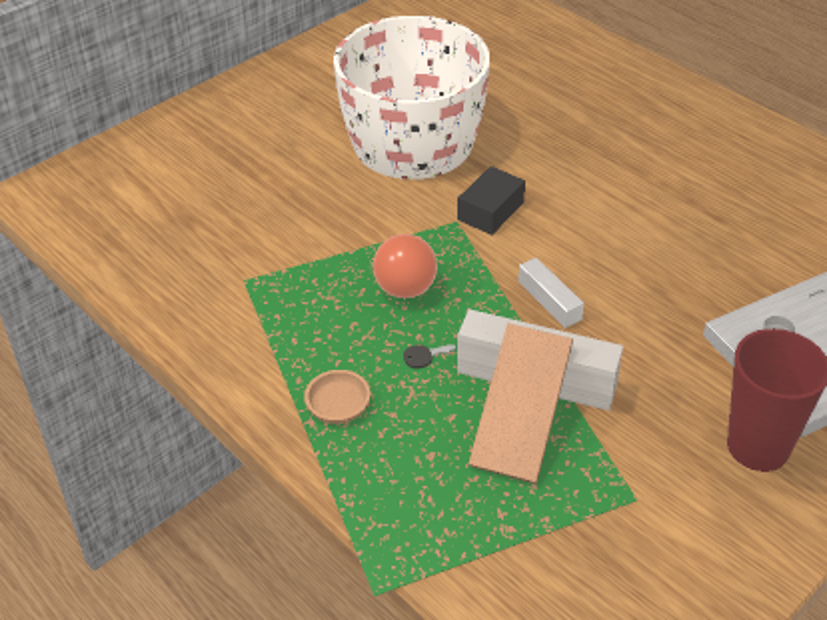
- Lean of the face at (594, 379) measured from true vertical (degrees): 1
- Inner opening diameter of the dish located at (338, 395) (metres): 0.047
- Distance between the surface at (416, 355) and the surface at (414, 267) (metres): 0.076
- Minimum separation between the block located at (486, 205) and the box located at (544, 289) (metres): 0.064
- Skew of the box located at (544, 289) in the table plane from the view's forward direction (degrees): 32
